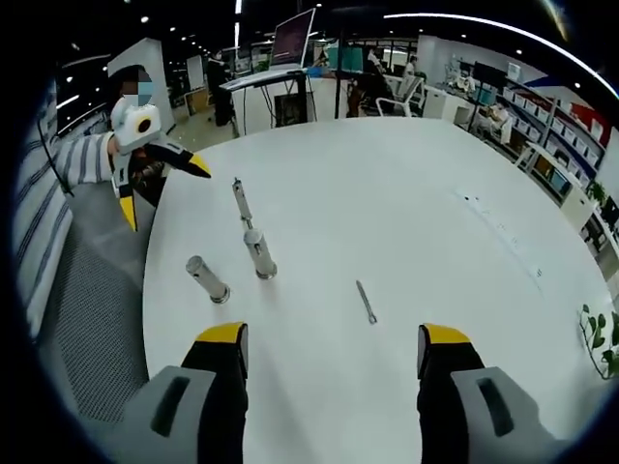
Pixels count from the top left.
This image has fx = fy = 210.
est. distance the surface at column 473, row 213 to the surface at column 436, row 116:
313 cm
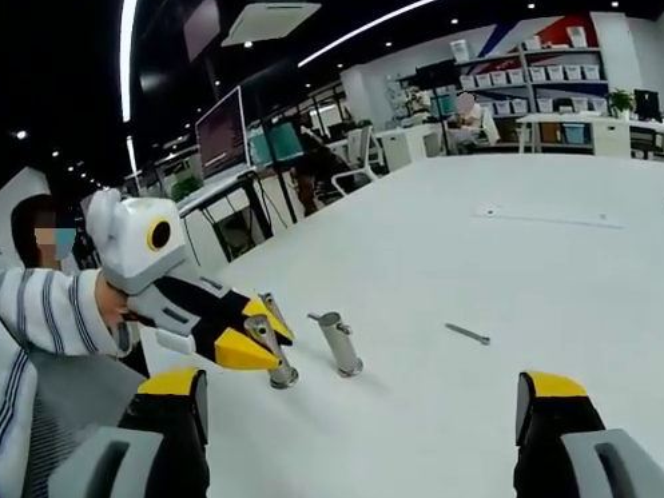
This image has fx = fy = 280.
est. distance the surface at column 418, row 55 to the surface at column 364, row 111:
170 cm
